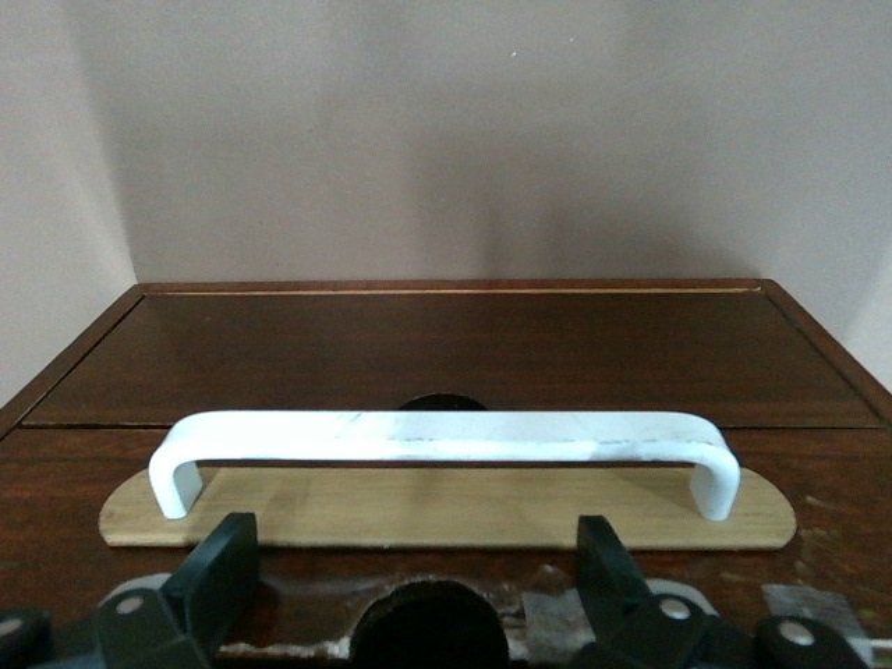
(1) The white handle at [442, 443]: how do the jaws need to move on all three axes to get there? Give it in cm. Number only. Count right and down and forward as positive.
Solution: (0.8, -3.8, -2.2)
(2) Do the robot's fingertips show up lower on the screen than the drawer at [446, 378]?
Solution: yes
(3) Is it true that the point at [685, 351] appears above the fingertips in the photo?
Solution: yes
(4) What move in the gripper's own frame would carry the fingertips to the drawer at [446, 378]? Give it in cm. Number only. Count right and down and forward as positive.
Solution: (0.9, -4.2, 6.1)
